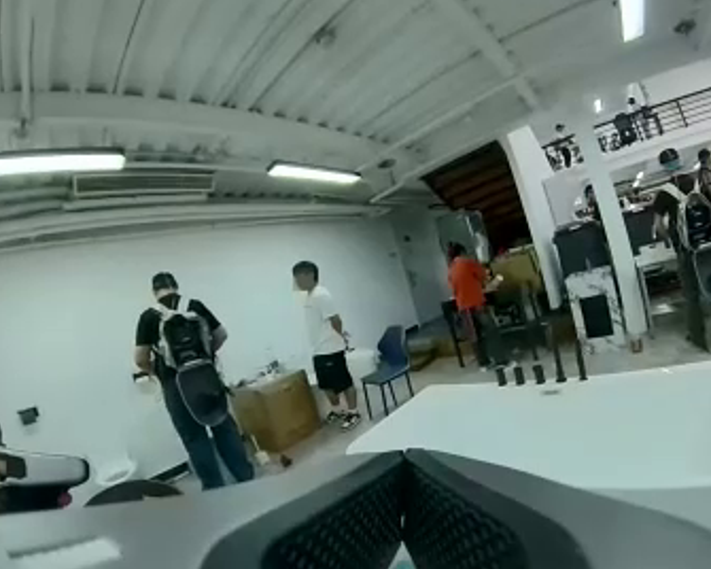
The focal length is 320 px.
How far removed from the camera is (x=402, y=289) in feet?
20.01

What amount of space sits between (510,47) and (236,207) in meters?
3.21

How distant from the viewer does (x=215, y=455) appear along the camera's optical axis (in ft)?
7.71

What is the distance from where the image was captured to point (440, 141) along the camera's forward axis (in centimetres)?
392.9

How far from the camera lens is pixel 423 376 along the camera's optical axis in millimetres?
3926

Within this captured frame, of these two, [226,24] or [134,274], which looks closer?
[226,24]

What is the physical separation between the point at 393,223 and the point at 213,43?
494.4cm

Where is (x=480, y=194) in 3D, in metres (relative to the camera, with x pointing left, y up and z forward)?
(-1.982, 1.479, 4.829)

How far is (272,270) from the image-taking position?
4.43 m

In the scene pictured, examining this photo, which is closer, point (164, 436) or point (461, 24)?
point (461, 24)

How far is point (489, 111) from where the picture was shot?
3406 millimetres

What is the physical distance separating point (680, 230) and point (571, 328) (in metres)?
1.70

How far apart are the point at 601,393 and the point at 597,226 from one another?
297.9 cm

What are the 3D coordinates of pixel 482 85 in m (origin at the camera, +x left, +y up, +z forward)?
(-1.218, 2.020, 2.792)

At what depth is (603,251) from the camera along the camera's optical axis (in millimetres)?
3023

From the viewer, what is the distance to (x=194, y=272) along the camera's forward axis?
3710 mm

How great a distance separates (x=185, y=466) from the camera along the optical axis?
120.43 inches

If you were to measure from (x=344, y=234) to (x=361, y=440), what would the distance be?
4.34 m

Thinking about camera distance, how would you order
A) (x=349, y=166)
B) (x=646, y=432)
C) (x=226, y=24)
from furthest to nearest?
1. (x=349, y=166)
2. (x=226, y=24)
3. (x=646, y=432)

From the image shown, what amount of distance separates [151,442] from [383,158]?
400.8 cm

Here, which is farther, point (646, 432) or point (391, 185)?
point (391, 185)

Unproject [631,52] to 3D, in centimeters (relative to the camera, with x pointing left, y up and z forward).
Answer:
(-273.1, 248.9, 218.5)

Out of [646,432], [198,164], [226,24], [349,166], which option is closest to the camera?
[646,432]
